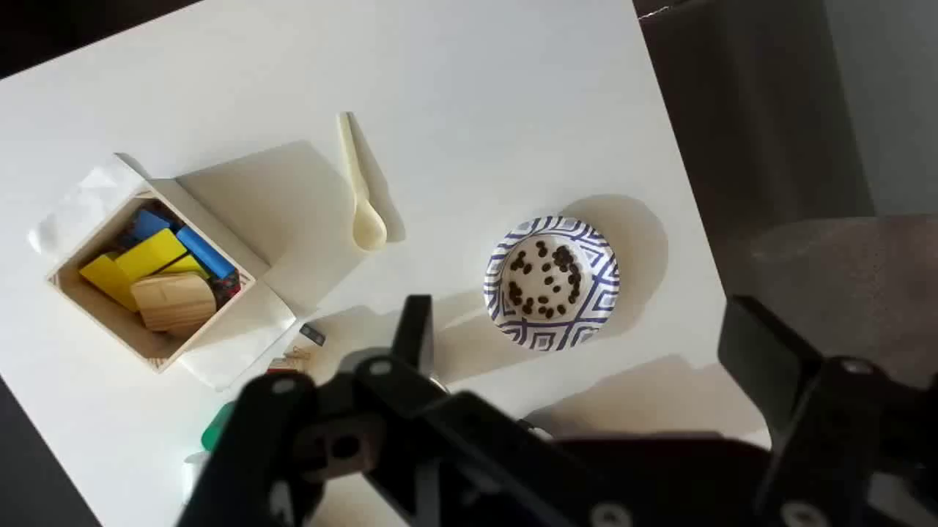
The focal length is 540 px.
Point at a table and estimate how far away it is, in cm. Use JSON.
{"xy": [476, 109], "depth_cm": 57.2}
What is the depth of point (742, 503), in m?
0.081
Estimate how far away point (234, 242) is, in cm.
54.5
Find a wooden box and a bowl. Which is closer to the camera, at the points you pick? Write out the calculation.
Wooden box: pixel (219, 238), depth: about 52.3 cm
Bowl: pixel (602, 289), depth: about 60.0 cm
Depths: 52.3 < 60.0
Closer: wooden box
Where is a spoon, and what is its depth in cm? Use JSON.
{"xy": [358, 179], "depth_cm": 56.4}
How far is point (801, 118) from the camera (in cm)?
123.1
